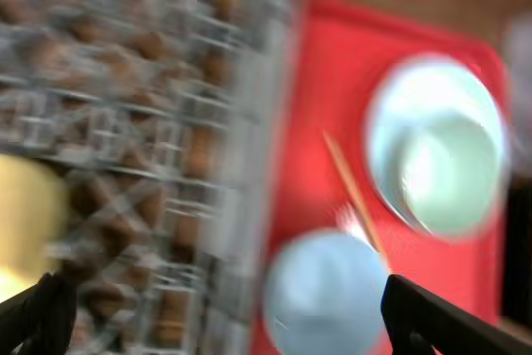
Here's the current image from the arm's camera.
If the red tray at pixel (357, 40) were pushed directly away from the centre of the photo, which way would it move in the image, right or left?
right
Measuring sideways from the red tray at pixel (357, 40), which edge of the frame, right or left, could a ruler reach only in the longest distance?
left
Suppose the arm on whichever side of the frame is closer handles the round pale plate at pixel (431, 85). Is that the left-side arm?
no
